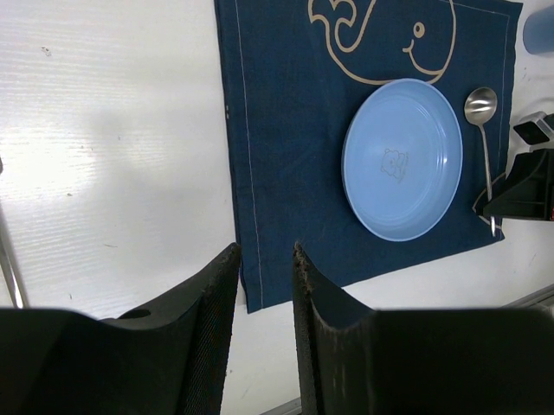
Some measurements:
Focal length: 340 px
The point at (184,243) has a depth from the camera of 13 inches.
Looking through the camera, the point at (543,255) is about 26 inches away.
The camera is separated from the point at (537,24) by 20 inches.
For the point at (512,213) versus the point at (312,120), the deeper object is the point at (512,213).
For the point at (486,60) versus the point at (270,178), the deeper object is the point at (486,60).
